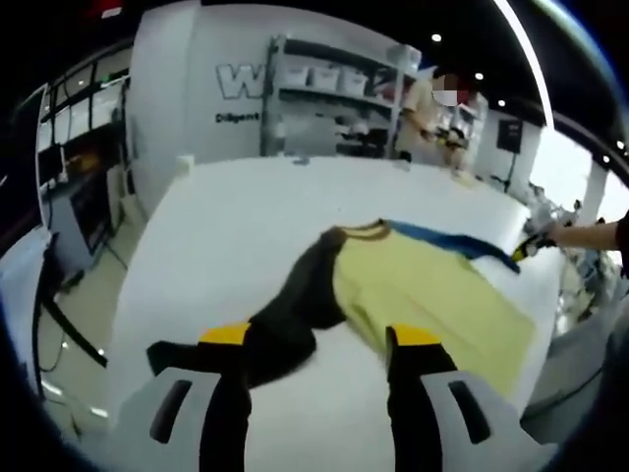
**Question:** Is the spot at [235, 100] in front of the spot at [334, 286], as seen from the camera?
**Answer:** no

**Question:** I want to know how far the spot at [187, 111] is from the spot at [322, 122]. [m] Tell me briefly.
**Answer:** 1.53 metres or so.

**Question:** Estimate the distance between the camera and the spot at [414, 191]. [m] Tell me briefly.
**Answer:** Maybe 0.76 metres.

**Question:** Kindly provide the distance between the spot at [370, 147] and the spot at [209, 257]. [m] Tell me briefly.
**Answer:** Somewhere around 2.44 metres.

